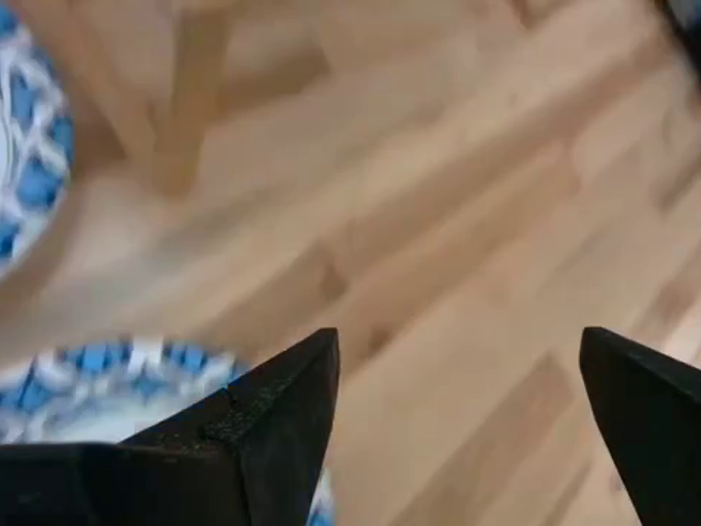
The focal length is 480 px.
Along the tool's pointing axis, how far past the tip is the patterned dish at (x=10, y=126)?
0.134 m
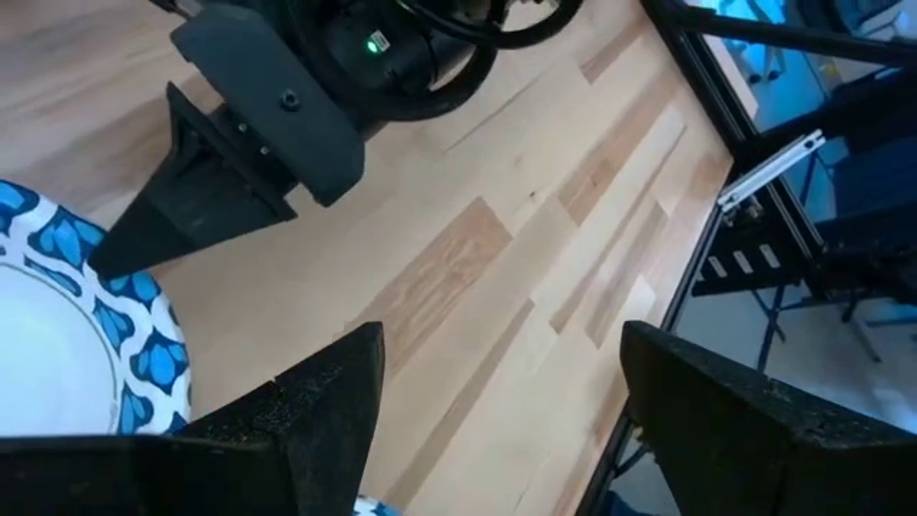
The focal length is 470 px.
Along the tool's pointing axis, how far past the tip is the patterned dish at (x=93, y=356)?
0.085 m
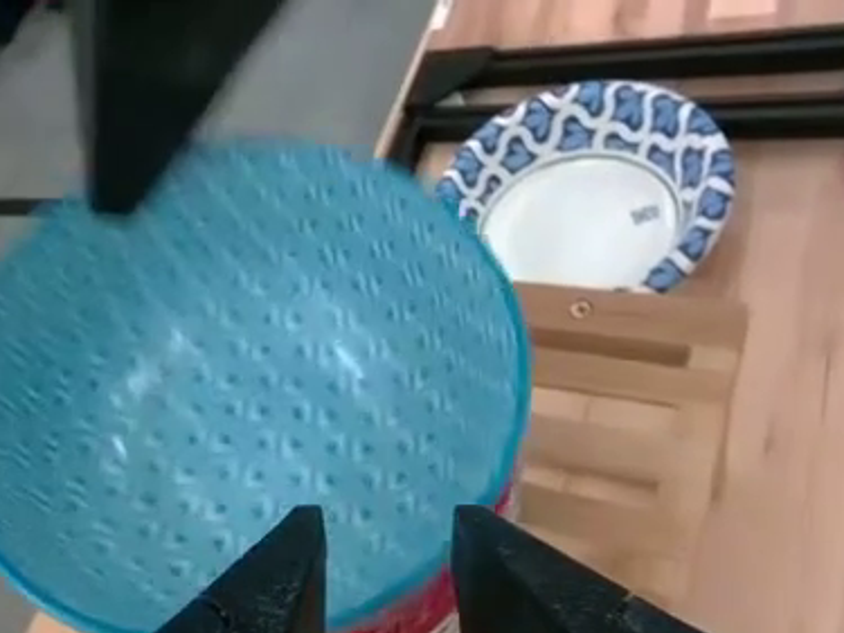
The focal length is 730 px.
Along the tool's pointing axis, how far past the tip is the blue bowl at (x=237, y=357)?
0.083 m
